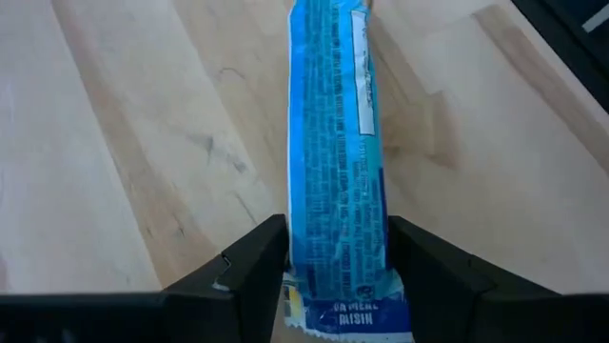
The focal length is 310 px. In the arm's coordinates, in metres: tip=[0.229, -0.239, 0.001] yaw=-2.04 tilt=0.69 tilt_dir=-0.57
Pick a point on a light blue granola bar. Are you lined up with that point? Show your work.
Light blue granola bar: at (332, 143)
Spot straight below the gripper: (335, 228)
Error right in the picture ≈ -0.004 m
Error up in the picture ≈ 0.023 m
Picture right, in the arm's axes = (cos(yaw), sin(yaw)) = (cos(-2.04), sin(-2.04)) = (-0.452, -0.892)
Picture up, in the arm's axes = (-sin(yaw), cos(yaw)) = (0.892, -0.452)
Move = error right · picture right + error up · picture up = -0.004 · (-0.452, -0.892) + 0.023 · (0.892, -0.452) = (0.022, -0.007) m
Target = tip + move = (0.229, -0.239) + (0.022, -0.007) = (0.251, -0.246) m
Distance to move = √(0.022² + (-0.007)²) = 0.023 m
Lined up (within 0.02 m)? 0.023 ≥ 0.02, so no
